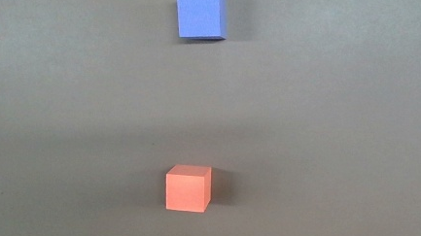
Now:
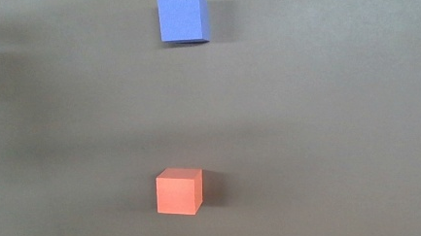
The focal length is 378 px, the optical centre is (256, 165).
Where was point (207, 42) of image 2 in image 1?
[224, 40]
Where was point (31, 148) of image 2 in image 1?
[40, 138]
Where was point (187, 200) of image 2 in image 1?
[196, 197]
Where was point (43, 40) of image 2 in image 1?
[57, 30]
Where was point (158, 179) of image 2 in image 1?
[168, 175]
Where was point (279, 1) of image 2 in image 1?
[298, 2]
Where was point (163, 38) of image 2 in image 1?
[181, 34]
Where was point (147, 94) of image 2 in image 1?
[160, 89]
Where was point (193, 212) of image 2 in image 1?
[202, 209]
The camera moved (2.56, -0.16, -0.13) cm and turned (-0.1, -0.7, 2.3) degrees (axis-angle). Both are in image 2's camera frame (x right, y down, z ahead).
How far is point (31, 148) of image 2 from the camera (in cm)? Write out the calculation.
Same point in image 1: (40, 138)
Lens distortion: small
With the camera's turn undone = (40, 138) rotated by (0.1, 0.7, -2.3) degrees = (45, 146)
Shift in x = 45 - 31 = 14 px
Pixels from centre = 45 - 256 = -211 px
Depth = (focal length · move right - pixels from centre · move ahead) / shift = (378 · 2.56 - (-211) · (-0.13)) / 14 = (967.68 - 27.43) / 14 = 940.25 / 14 = 67.2 cm
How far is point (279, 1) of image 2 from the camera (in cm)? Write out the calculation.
Same point in image 1: (298, 2)
Lens distortion: small
With the camera's turn undone = (298, 2) rotated by (0.1, 0.7, -2.3) degrees = (296, -1)
Shift in x = 296 - 279 = 17 px
Pixels from centre = 296 - 256 = 40 px
Depth = (focal length · move right - pixels from centre · move ahead) / shift = (378 · 2.56 - 40 · (-0.13)) / 17 = (967.68 - (-5.2)) / 17 = 972.88 / 17 = 57.2 cm
